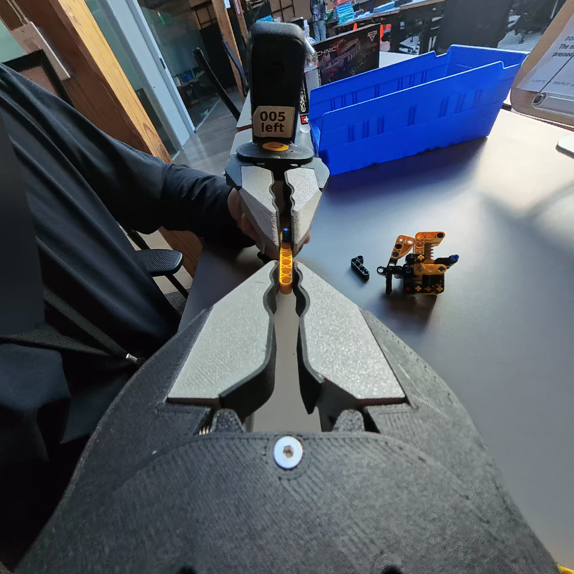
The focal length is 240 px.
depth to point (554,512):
0.13 metres
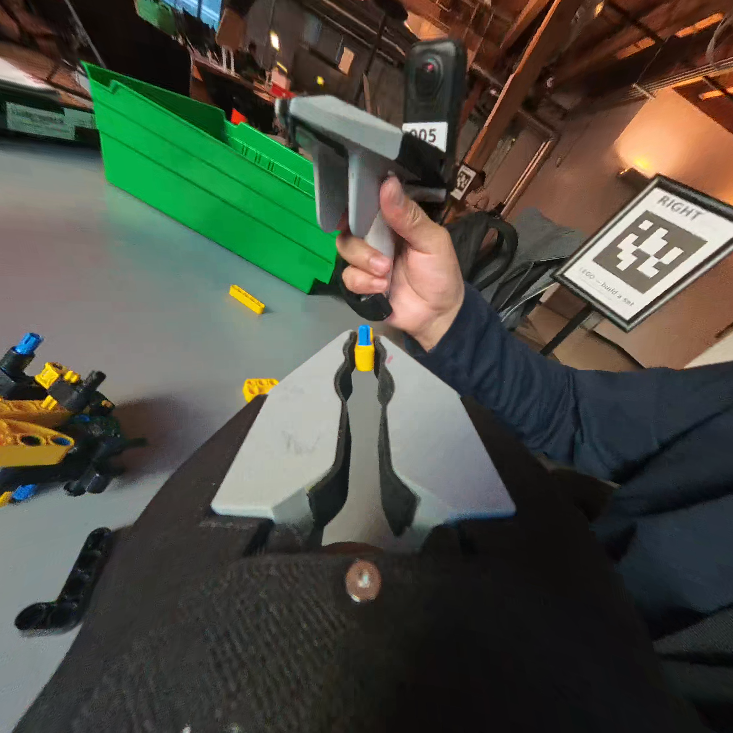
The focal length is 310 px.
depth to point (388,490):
0.08 metres
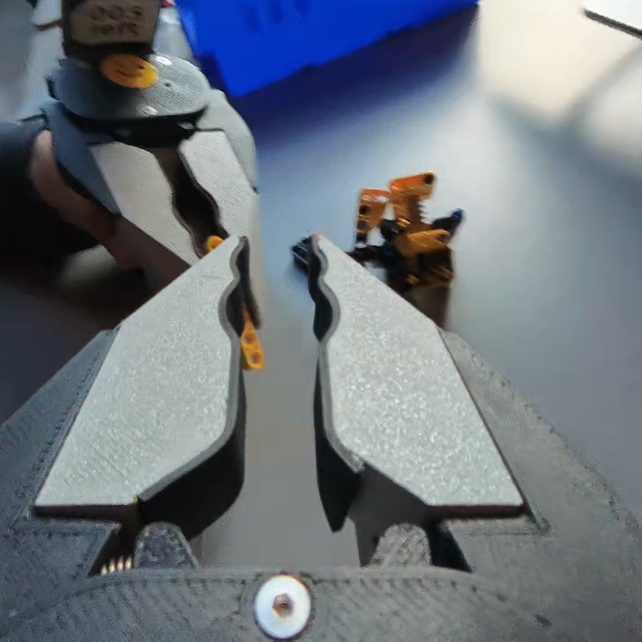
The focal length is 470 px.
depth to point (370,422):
0.08 metres
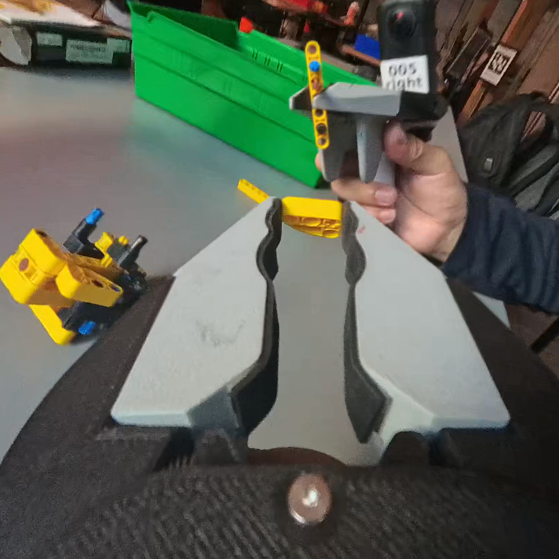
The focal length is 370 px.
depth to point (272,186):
0.38 metres
